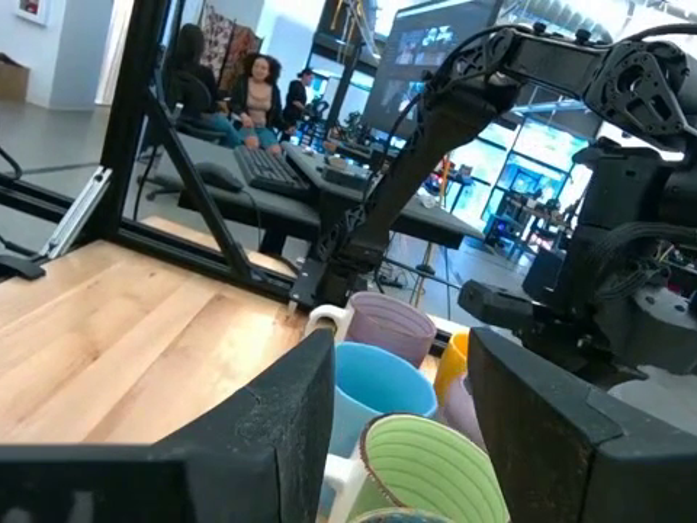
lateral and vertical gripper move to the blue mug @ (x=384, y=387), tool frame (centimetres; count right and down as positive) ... 0.6, 16.3
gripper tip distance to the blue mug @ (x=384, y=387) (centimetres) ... 27.0
